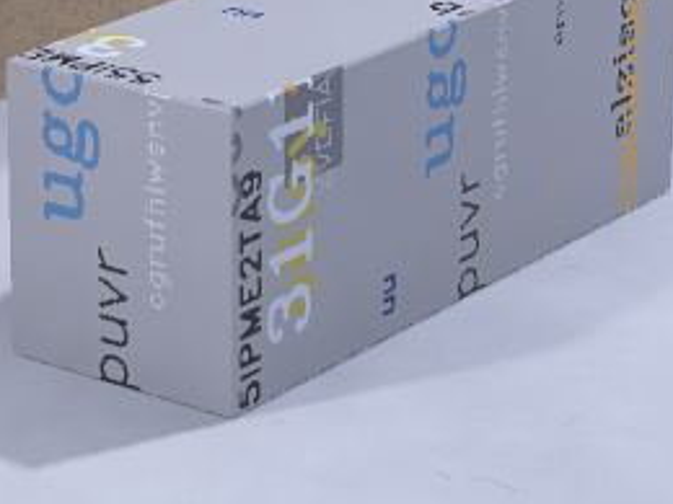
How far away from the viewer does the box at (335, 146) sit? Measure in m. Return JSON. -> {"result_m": 0.707}
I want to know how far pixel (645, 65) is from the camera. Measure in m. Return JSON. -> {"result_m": 0.815}
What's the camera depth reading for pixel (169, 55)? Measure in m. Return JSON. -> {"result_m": 0.708}
